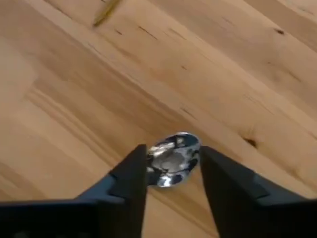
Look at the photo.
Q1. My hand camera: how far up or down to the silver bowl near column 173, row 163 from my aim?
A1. 3.2 cm down.

